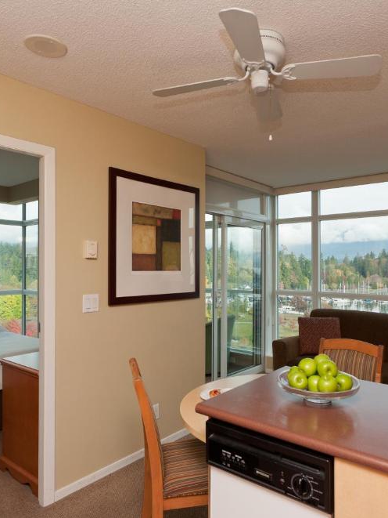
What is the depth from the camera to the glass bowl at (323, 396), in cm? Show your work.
Edge pixels: (277, 383), (360, 387)
Physical size across the view ≈ 31.3 cm
Size in pixels = sqrt((360 - 277)^2 + (387 - 383)^2) = 83 px
Focal length ≈ 400 px
Depth = focal length * physical size / size in pixels = 400 * 31.3 / 83 = 150.8 cm
